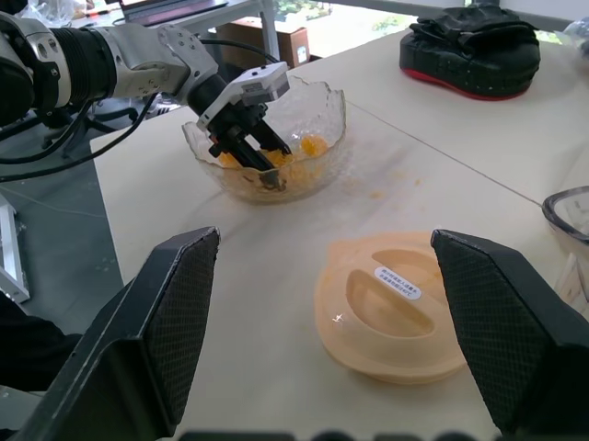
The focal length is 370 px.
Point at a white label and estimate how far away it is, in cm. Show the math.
Position in the image: (387, 276)
Edge pixels: (376, 269), (419, 297)
Apparent size = √((419 − 376)² + (297 − 269)²) = 51 px
Actual size ≈ 3.7 cm
Distance from the camera = focal length × actual size ÷ apparent size = 370 × 3.7 ÷ 51 = 26.8 cm
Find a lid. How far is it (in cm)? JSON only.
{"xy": [383, 319], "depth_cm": 27.1}
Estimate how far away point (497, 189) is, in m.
0.382
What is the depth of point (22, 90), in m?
0.245
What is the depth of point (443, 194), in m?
0.385
